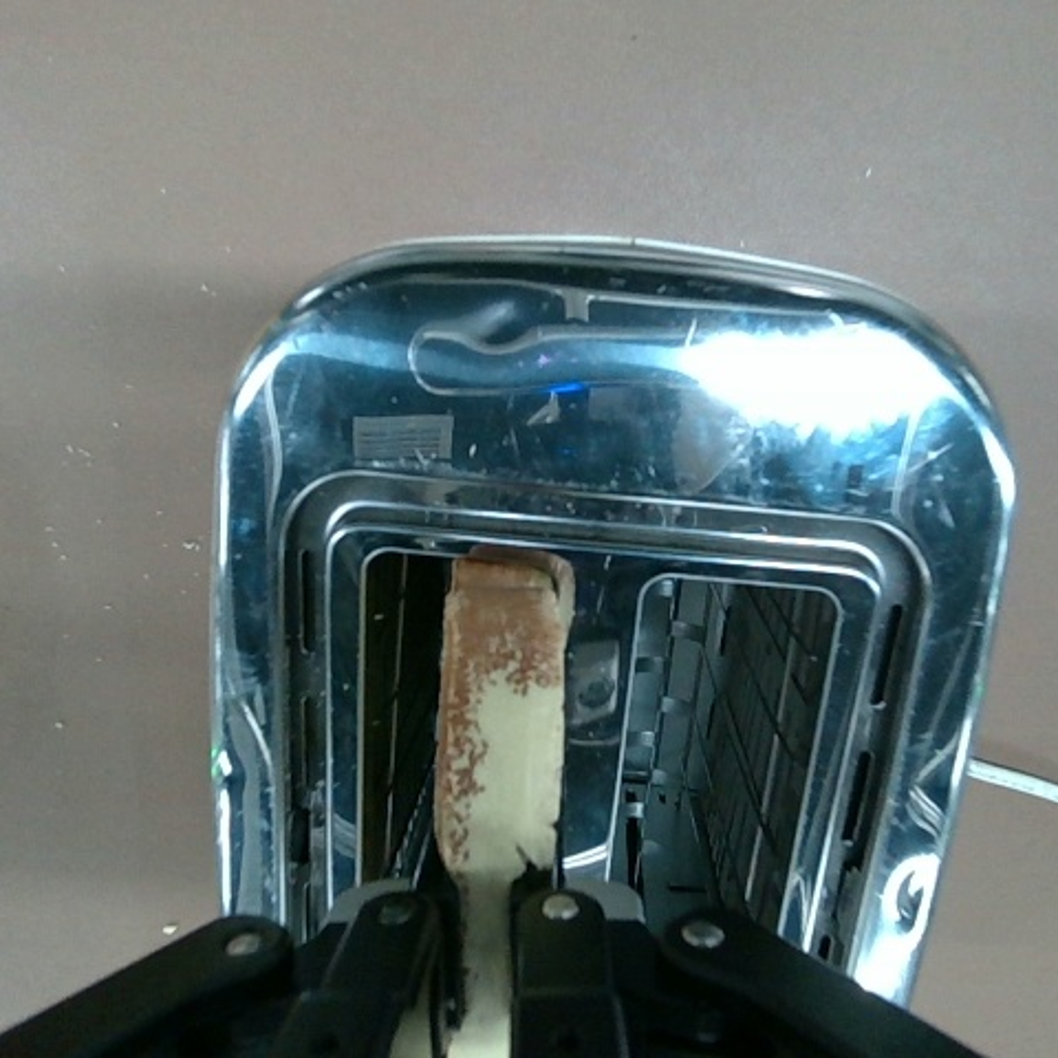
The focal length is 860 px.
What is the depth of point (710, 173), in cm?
30.2
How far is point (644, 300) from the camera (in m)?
0.143
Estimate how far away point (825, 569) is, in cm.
15.2
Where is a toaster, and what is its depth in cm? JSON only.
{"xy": [757, 452], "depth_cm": 14.6}
